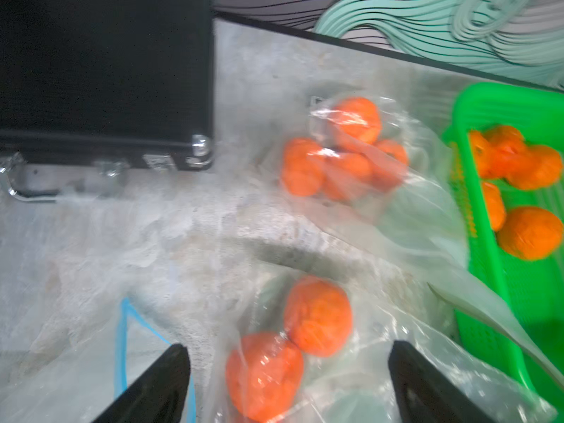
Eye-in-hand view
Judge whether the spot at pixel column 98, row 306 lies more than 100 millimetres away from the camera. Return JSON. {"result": true}
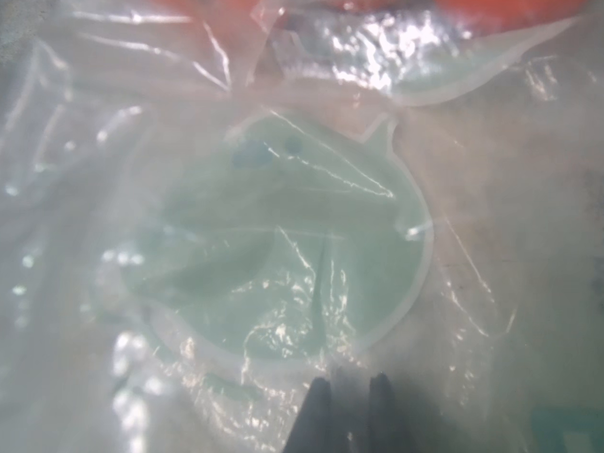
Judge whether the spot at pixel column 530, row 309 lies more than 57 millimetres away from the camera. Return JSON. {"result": true}
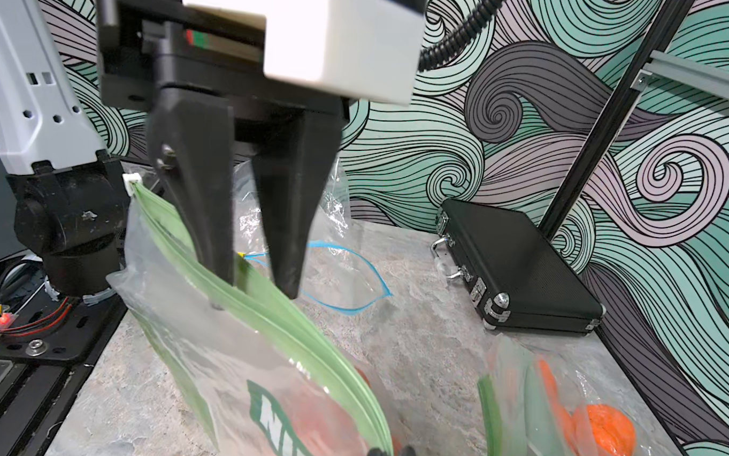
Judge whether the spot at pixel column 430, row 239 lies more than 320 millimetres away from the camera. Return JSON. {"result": true}
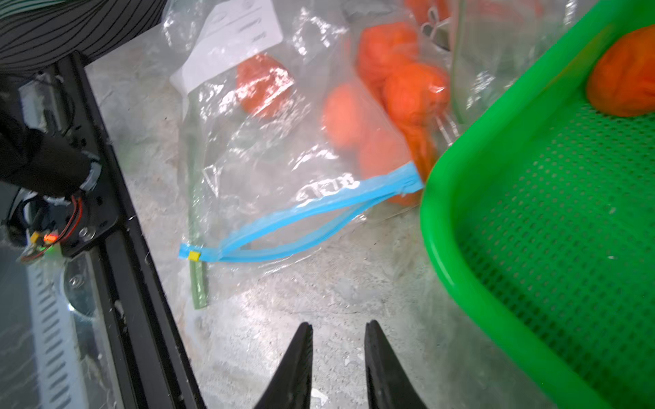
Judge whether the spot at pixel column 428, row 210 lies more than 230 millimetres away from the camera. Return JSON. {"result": false}
